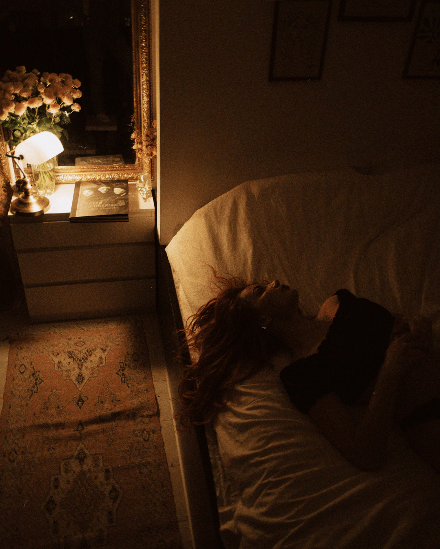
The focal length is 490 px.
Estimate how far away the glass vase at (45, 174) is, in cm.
240.6
